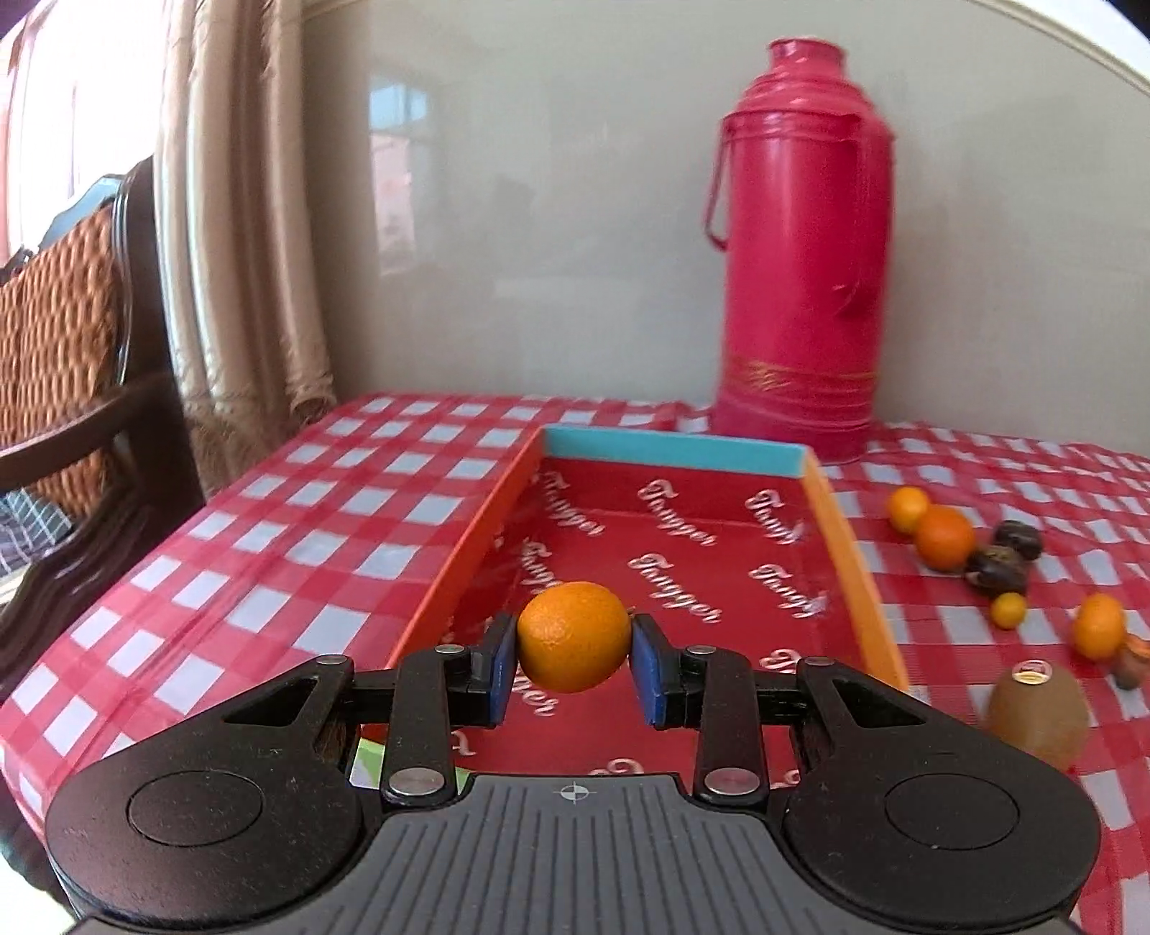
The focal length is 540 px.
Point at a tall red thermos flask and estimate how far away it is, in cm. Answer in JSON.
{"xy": [804, 160], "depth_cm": 30.3}
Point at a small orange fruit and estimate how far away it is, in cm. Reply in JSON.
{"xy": [573, 631], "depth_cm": 13.0}
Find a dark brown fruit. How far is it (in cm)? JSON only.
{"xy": [996, 569], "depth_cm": 23.7}
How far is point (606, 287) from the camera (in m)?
0.525
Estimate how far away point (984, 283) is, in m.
0.418
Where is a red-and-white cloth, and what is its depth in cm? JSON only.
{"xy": [317, 553], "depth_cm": 30.8}
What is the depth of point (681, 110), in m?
0.422
